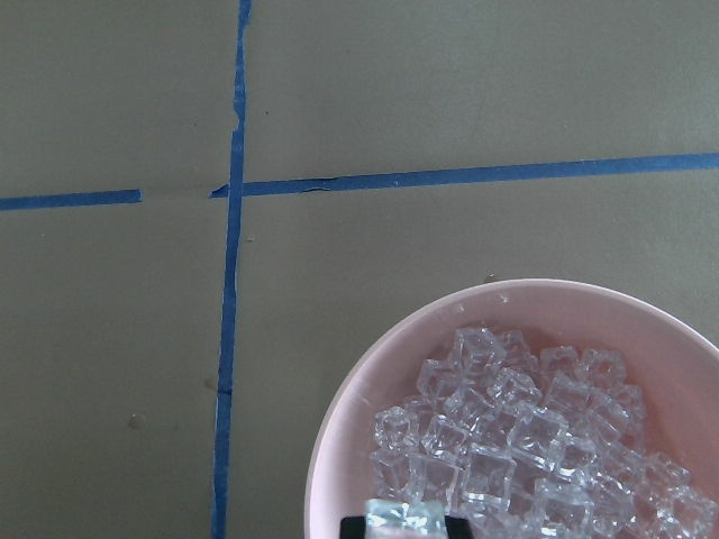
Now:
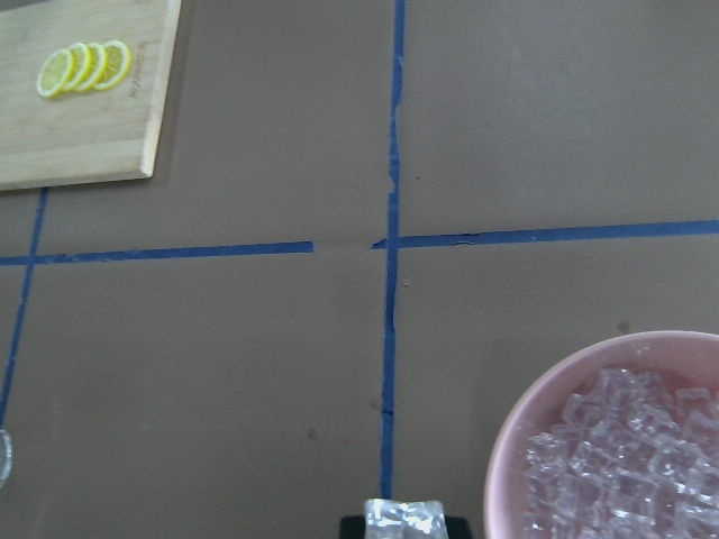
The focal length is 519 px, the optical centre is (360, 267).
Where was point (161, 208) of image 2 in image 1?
out of view
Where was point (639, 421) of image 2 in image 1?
[499, 388]
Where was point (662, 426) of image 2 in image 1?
[521, 392]
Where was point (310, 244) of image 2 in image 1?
[137, 193]
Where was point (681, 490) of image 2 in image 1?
[541, 465]
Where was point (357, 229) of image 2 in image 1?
[194, 174]
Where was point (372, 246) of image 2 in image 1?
[211, 194]
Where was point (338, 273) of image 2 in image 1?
[170, 227]
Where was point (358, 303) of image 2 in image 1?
[193, 263]
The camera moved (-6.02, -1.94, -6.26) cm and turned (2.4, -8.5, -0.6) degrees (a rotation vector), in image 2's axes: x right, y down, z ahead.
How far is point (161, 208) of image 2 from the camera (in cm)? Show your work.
Match in image 1: out of view, so can't triangulate
Estimated depth: about 52.5 cm
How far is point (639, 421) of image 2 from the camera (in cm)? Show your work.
Match in image 1: (499, 388)
Lens distortion: small
With the camera's turn undone = (499, 388) rotated by (-2.4, 8.5, 0.6) degrees = (586, 420)
Parallax in x = 586 - 639 = -53 px
Pixels from centre = 586 - 360 = 226 px
Depth = (focal length * move right - pixels from centre * move ahead) / parallax = (519 * (-6.02) - 226 * (-6.26)) / (-53) = (-3124.38 - (-1414.76)) / (-53) = -1709.62 / (-53) = 32.3 cm
